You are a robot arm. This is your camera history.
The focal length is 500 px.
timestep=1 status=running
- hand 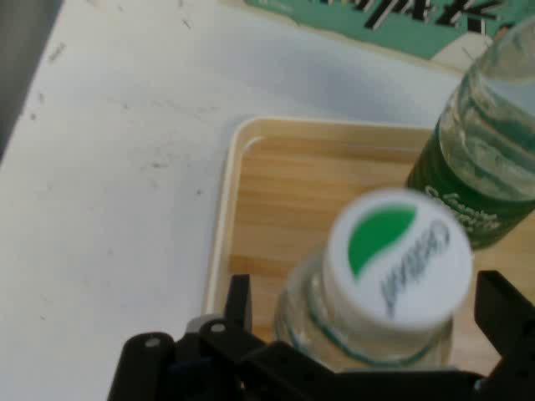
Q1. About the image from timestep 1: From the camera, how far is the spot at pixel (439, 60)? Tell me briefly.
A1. Somewhere near 0.367 m.

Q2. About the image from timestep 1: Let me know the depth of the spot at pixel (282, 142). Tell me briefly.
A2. It's 0.344 m away.

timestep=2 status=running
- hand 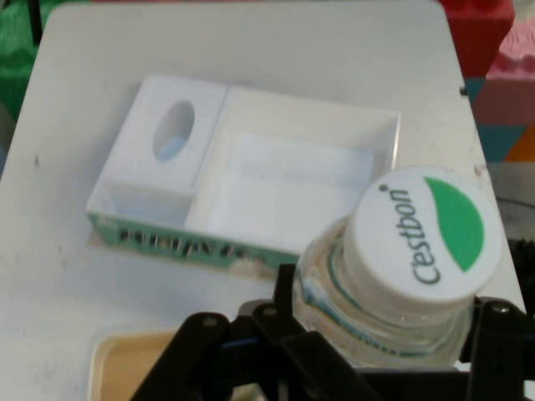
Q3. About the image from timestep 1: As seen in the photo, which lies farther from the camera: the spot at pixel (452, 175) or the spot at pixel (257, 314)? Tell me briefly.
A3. The spot at pixel (257, 314) is more distant.

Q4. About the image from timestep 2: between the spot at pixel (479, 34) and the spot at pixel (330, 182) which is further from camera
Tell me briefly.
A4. The spot at pixel (479, 34) is the farther one.

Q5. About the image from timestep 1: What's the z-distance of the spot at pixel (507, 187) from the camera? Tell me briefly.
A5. I'd say 0.212 m.

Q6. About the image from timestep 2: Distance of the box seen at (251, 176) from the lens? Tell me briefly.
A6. The depth is 0.622 m.

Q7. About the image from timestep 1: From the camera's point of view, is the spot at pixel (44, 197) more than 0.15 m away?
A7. yes

